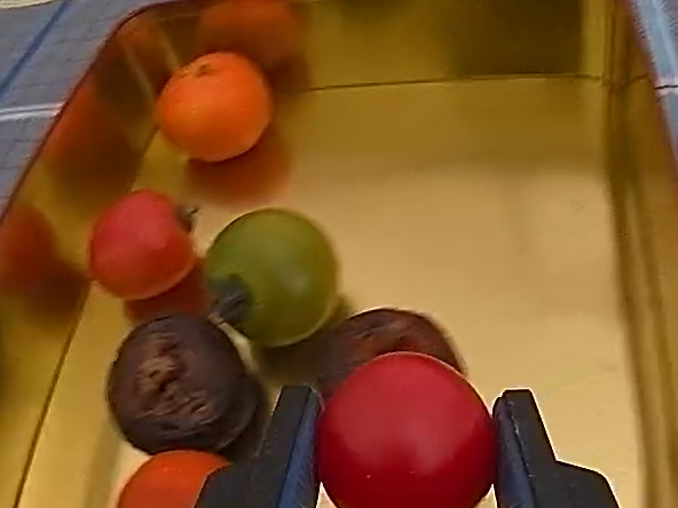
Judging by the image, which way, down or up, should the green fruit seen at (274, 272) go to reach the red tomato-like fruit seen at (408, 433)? Down.
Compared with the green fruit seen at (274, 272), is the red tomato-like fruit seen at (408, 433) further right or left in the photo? Right.
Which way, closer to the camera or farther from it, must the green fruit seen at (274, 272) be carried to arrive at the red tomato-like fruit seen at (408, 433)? Closer.
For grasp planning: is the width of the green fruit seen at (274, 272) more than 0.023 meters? Yes.
